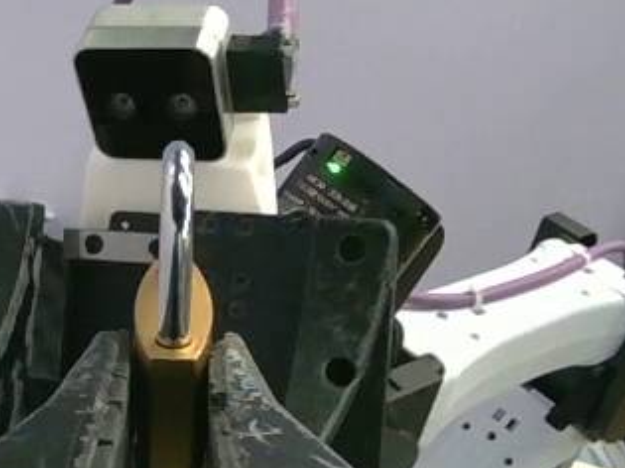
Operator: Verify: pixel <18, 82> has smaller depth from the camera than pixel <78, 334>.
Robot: No
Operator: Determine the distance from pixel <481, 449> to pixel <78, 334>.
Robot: Somewhere around 14.6 inches.
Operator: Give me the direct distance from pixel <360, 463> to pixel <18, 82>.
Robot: Straight line: 24.2 inches.
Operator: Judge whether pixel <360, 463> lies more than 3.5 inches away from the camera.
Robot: Yes
